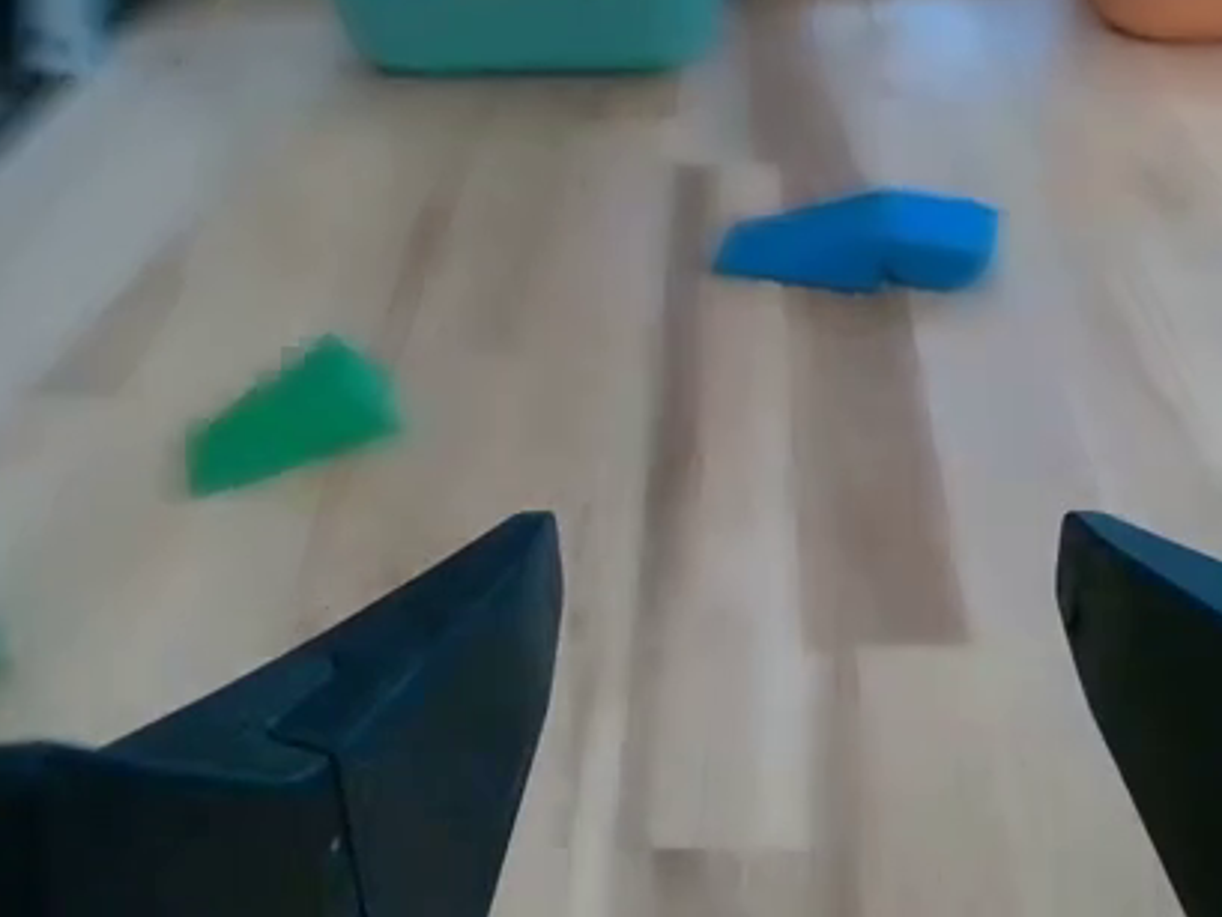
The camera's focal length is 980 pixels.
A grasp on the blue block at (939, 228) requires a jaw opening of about 4 cm.
